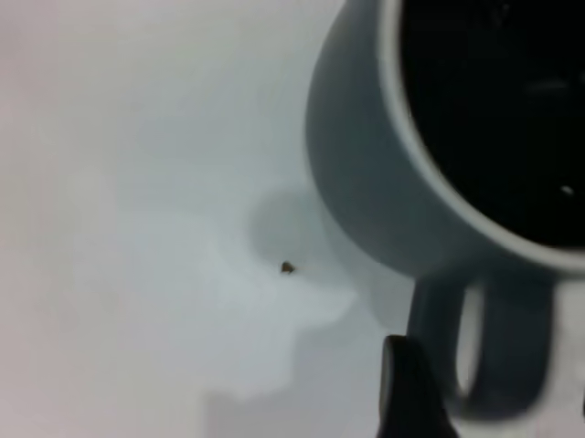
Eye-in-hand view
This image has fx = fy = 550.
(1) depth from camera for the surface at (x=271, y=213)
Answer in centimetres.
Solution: 20.2
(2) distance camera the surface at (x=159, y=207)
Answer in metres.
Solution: 0.197
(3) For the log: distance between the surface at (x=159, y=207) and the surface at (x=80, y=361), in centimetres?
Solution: 6.0
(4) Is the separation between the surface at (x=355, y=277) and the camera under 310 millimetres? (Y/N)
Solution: Y
